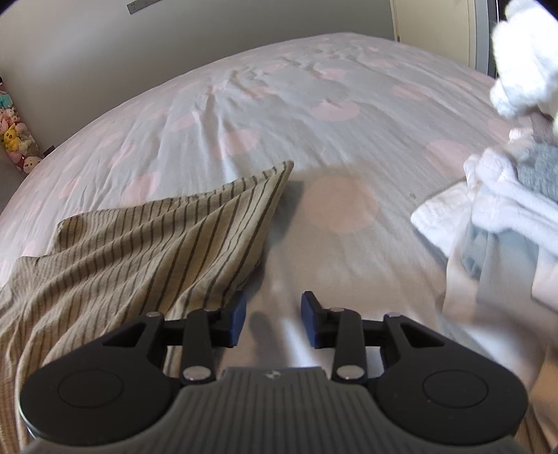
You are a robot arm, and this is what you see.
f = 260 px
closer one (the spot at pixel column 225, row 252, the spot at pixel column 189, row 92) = the spot at pixel column 225, row 252
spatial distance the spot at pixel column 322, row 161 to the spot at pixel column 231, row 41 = 1570 mm
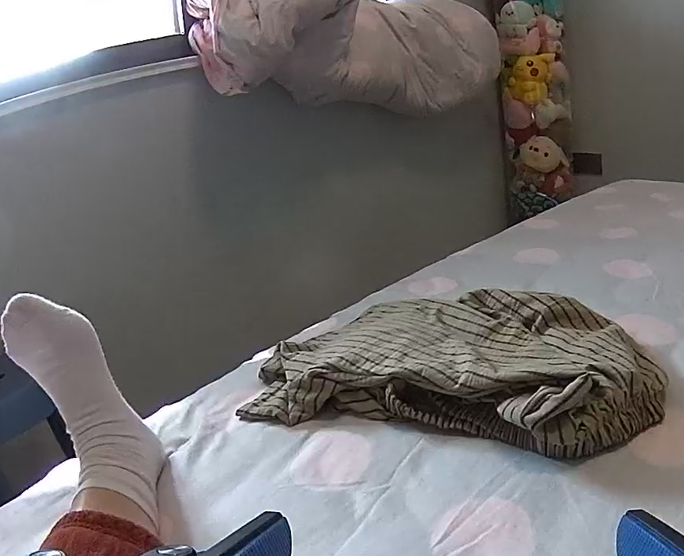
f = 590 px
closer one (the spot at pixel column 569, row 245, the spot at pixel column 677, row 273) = the spot at pixel column 677, row 273
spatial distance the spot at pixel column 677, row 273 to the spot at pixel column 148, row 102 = 1121 mm
